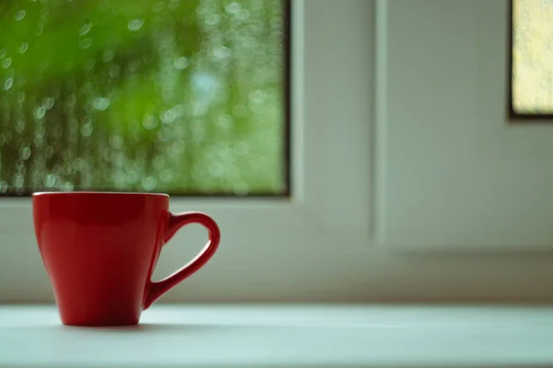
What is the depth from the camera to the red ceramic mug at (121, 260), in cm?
82.4
